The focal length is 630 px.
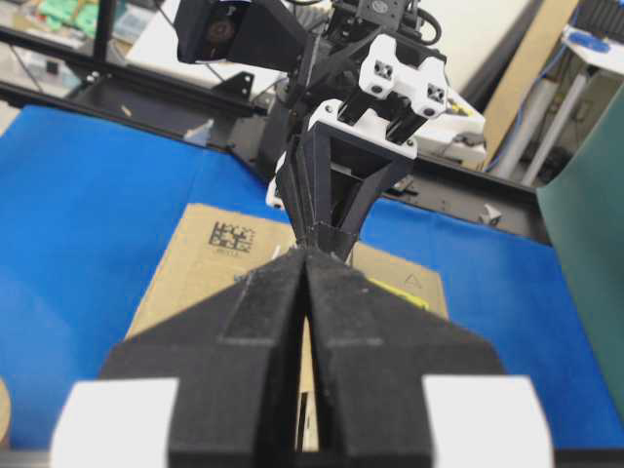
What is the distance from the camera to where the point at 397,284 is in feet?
1.551

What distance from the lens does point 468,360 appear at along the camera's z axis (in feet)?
0.245

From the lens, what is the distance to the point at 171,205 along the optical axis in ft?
2.175

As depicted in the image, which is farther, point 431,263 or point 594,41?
point 594,41

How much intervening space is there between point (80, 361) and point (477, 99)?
2725 millimetres

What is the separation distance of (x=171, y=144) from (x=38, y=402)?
41.4cm

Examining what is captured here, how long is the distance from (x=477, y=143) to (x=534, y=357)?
67.0 cm

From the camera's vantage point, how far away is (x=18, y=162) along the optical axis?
2.110ft

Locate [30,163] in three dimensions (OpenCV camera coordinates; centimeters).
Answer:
(-28.5, -8.1, 65.0)

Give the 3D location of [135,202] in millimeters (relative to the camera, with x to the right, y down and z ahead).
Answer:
(-177, -41, 648)

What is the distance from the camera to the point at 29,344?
0.460 m

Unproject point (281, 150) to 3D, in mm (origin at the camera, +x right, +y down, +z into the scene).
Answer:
(-32, -110, 759)

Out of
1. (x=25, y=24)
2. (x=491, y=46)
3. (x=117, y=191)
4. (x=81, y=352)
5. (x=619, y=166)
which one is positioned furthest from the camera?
(x=491, y=46)

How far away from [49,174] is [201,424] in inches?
25.11

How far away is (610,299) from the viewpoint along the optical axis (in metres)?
0.692

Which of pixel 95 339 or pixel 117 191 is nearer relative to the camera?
pixel 95 339

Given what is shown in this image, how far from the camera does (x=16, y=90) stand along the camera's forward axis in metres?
0.747

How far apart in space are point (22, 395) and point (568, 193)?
0.736 metres

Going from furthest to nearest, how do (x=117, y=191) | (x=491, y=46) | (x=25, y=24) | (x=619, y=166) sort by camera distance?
1. (x=491, y=46)
2. (x=25, y=24)
3. (x=619, y=166)
4. (x=117, y=191)

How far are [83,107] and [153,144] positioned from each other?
4.01 inches

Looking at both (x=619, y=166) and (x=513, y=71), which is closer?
(x=619, y=166)

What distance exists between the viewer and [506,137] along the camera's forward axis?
2883 millimetres

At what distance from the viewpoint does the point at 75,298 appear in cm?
51.1
